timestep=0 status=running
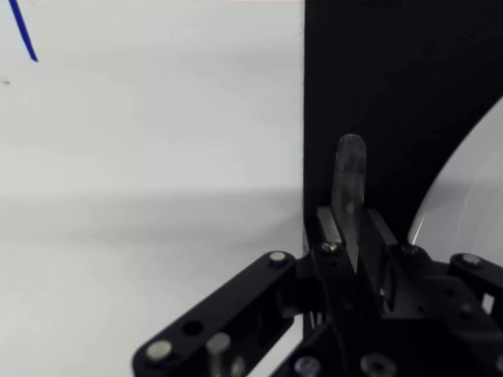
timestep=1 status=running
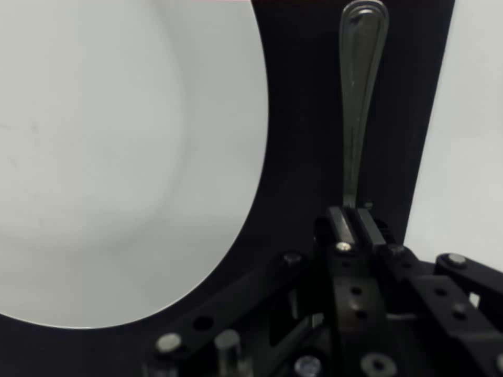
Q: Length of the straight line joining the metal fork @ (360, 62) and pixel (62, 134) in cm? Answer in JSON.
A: {"result_cm": 14.9}
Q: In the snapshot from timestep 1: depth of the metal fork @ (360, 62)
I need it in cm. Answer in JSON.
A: {"result_cm": 14.5}
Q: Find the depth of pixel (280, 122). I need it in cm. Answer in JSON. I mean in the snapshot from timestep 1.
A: {"result_cm": 16.8}
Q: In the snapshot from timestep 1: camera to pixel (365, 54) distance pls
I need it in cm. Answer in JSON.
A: {"result_cm": 14.3}
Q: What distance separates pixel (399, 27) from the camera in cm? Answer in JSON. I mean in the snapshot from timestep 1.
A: {"result_cm": 14.4}
